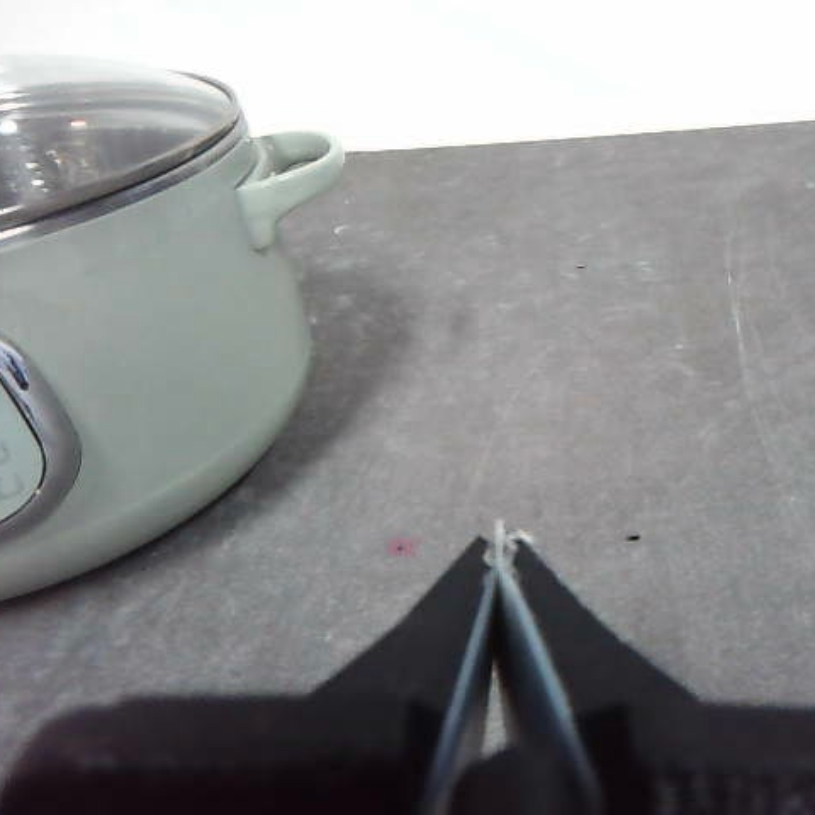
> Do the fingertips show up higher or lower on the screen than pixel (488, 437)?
Lower
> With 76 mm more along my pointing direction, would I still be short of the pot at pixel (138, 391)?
Yes
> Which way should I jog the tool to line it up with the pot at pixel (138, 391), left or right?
left
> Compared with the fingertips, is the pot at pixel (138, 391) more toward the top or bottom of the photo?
Top
